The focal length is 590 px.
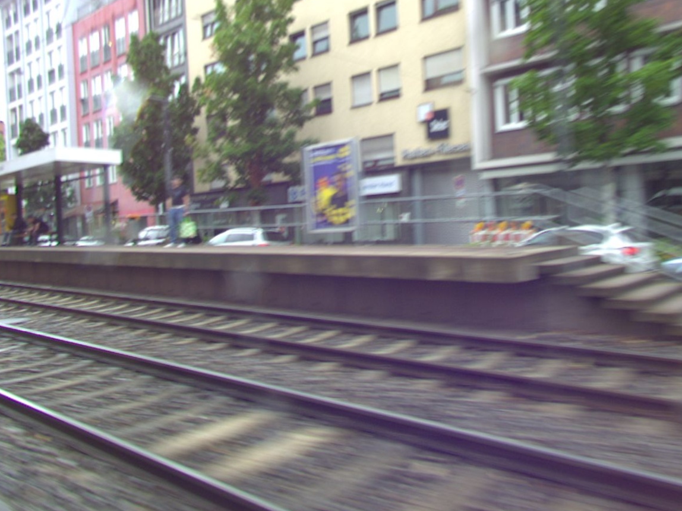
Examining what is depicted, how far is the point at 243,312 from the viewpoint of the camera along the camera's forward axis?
1020 centimetres

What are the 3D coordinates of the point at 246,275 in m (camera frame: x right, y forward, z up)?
(-1.93, 12.23, -0.38)

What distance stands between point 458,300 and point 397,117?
1615cm

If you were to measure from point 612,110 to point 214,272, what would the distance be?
10830mm

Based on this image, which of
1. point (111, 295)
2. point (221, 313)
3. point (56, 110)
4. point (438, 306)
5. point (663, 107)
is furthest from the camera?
point (56, 110)

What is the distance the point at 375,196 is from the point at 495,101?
10.9 m

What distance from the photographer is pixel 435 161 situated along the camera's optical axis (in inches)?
896

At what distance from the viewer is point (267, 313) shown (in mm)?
9815

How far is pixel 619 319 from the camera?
7472 mm

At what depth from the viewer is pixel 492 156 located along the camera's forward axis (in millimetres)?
21000

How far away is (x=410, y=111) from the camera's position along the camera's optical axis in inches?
922

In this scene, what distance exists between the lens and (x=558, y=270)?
7.93 m

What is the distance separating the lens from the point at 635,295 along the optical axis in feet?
23.1

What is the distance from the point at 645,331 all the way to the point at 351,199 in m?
6.35

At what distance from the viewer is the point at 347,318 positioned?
10.0m

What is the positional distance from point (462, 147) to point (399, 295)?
13.4 m

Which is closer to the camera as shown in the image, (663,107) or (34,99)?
(663,107)

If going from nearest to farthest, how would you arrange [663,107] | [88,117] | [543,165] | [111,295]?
[111,295] → [663,107] → [543,165] → [88,117]

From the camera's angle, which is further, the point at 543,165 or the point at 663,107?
the point at 543,165

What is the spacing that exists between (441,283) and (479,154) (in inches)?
491

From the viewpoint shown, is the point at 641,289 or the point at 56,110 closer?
the point at 641,289

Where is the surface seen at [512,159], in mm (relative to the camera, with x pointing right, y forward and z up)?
(5754, 19712, 3124)

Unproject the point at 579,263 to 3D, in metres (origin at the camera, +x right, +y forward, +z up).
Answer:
(3.07, 7.61, -0.10)
